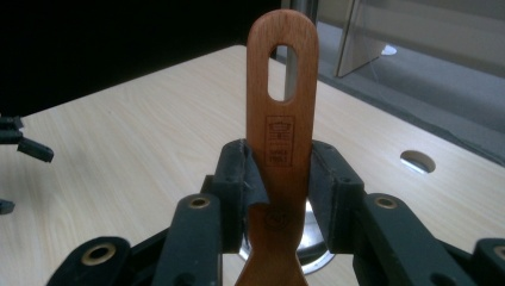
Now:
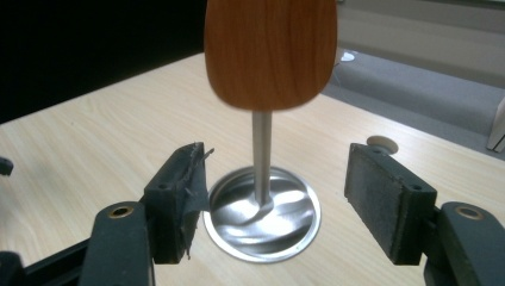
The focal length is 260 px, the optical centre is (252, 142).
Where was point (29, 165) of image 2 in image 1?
[70, 150]
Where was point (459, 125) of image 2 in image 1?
out of view
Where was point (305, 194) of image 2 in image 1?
hidden
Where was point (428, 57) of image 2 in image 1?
[482, 57]
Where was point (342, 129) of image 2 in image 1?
[375, 140]
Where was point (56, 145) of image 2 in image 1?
[94, 134]
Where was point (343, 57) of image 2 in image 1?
[384, 51]
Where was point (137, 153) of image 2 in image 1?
[167, 147]
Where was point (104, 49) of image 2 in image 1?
[142, 33]
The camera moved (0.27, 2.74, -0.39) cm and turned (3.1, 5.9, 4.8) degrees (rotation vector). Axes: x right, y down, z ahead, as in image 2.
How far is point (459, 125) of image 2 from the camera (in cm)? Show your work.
Match in image 1: out of view, so can't triangulate
Estimated depth ≈ 156.4 cm
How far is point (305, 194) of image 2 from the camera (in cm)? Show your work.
Match in image 1: hidden, so can't triangulate
Estimated depth ≈ 33.7 cm
